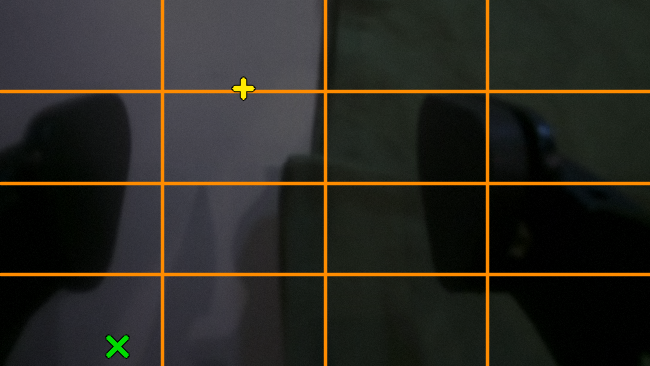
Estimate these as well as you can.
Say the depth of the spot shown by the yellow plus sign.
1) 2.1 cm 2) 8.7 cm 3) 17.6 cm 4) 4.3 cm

3) 17.6 cm

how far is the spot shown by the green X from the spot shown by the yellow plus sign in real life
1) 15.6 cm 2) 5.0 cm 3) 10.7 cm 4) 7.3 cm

3) 10.7 cm

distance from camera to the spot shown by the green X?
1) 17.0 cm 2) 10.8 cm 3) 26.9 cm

1) 17.0 cm

